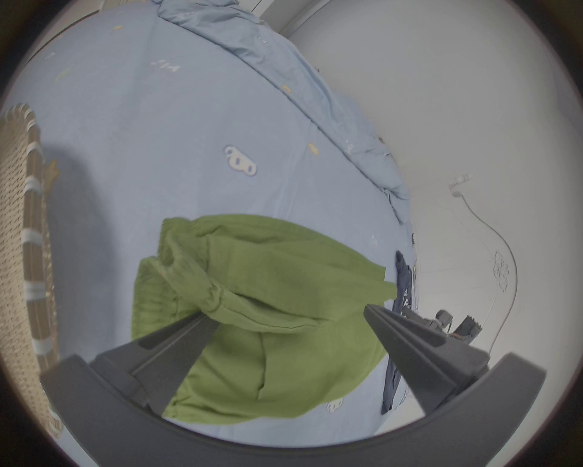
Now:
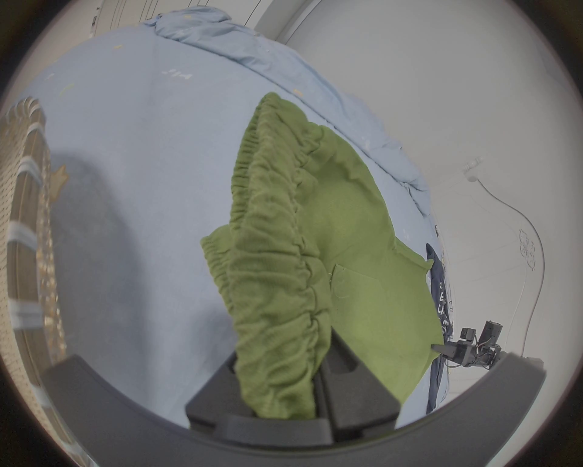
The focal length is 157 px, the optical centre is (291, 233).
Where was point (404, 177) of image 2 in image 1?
[385, 183]
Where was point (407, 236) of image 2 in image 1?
[375, 242]
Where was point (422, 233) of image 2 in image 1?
[395, 241]
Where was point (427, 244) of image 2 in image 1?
[398, 252]
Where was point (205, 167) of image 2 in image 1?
[172, 168]
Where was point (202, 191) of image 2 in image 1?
[167, 191]
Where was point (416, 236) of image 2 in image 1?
[387, 243]
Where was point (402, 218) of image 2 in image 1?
[373, 224]
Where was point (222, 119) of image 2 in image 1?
[197, 118]
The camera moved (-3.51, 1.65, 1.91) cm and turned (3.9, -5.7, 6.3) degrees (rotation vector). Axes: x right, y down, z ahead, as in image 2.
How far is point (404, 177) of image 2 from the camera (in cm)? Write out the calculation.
Match in image 1: (385, 183)
Lens distortion: too large to triangulate
Depth by eye ≈ 54.2 cm
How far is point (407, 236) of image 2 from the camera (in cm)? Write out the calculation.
Match in image 1: (375, 242)
Lens distortion: too large to triangulate
Depth by eye ≈ 38.1 cm
